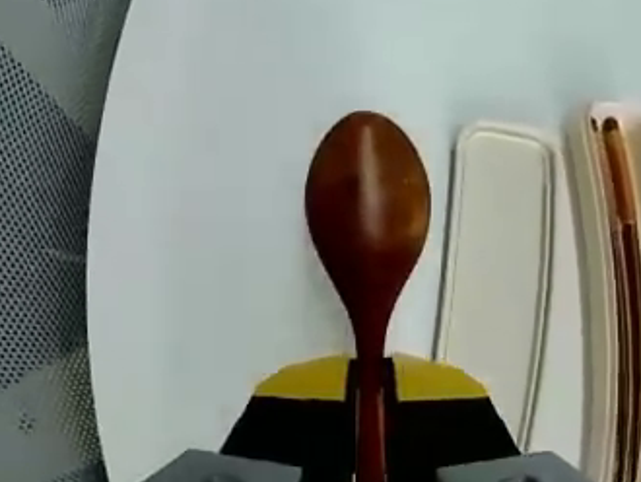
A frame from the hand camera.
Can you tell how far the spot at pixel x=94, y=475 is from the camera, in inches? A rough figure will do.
7
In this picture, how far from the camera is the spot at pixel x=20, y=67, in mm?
162
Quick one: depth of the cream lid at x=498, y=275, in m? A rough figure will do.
0.18
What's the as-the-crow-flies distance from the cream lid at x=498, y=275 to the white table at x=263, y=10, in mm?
184
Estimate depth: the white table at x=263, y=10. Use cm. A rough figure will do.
20
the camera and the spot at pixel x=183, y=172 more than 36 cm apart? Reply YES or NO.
NO.
